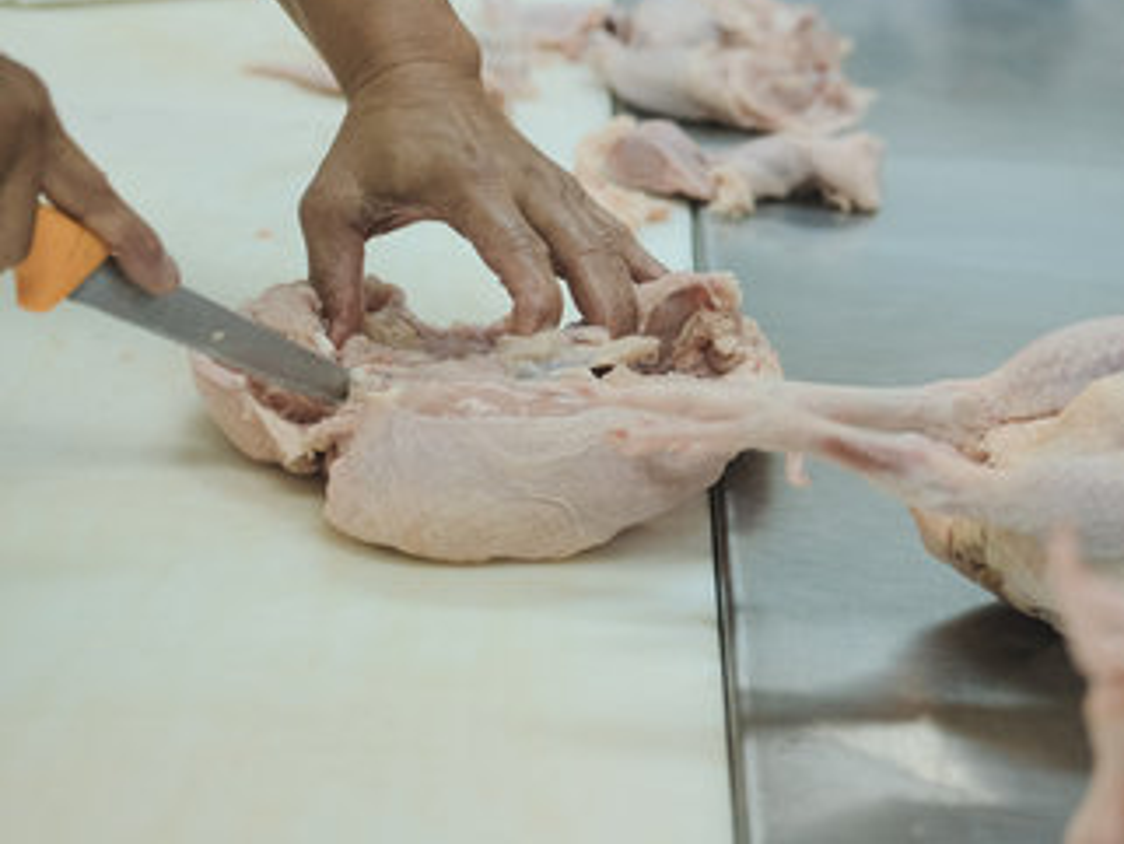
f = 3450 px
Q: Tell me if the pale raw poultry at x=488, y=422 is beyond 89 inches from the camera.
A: no
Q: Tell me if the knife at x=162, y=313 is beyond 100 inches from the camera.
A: no
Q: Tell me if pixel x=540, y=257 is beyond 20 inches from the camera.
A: yes
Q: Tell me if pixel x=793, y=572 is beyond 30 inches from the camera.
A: yes
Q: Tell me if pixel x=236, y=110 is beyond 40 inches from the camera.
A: yes
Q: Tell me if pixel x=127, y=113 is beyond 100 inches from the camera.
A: no
